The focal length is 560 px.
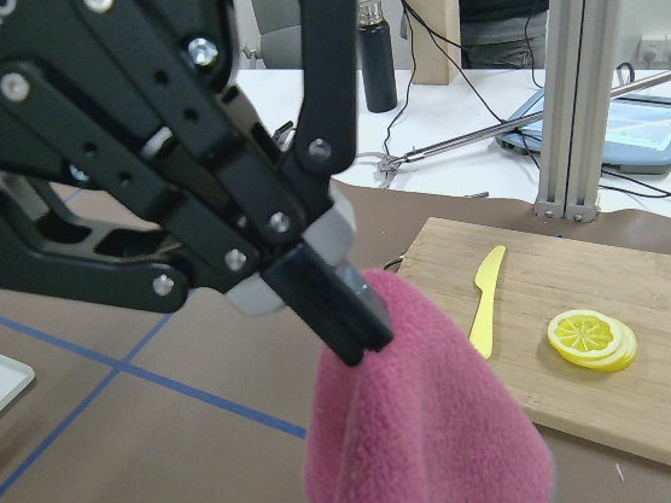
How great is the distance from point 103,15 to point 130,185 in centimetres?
3.7

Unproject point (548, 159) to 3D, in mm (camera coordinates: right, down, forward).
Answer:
(242, -104, 642)

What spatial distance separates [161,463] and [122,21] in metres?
0.478

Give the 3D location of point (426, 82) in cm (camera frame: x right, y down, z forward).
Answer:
(22.0, -40.9, 136.6)

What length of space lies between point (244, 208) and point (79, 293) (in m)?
0.051

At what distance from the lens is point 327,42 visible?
0.123 meters

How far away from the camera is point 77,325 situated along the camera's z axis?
69.2cm

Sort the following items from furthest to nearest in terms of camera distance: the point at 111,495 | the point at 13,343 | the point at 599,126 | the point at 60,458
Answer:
the point at 13,343 > the point at 599,126 > the point at 60,458 > the point at 111,495

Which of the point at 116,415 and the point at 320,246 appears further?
the point at 116,415

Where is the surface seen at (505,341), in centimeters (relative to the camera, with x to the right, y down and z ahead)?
(16.0, 8.6, 52.9)

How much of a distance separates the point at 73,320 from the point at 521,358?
54.0 centimetres

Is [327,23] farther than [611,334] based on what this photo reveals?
No

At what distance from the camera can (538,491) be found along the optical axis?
8.09 inches

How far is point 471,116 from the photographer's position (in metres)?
1.197

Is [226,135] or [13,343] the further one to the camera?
[13,343]

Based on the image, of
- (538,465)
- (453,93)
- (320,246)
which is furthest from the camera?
(453,93)

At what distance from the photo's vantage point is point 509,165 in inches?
39.51

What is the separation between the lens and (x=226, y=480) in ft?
1.580

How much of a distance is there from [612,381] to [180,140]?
461mm

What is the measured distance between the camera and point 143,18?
0.371 feet

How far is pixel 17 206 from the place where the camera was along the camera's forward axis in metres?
0.142

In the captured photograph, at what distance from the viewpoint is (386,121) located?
1251mm

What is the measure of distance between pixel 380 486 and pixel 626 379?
400 mm
